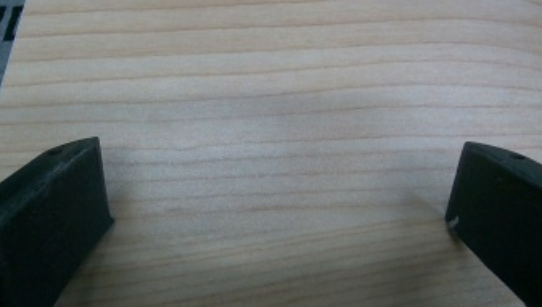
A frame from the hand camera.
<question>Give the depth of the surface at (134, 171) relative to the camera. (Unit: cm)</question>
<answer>11.3</answer>
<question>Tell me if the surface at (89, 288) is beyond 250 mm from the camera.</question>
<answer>no</answer>
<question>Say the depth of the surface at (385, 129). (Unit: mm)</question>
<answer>128</answer>
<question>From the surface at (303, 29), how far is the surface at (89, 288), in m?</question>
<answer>0.118</answer>
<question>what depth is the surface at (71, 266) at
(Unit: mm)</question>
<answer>72</answer>
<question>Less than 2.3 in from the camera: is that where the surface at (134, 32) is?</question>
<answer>no</answer>
